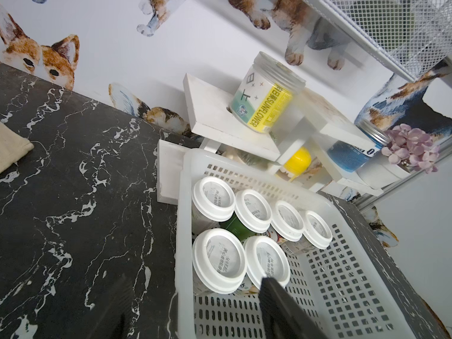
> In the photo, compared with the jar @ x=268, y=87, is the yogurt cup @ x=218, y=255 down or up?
down
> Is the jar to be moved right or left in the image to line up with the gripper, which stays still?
left
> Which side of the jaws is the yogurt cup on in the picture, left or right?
right
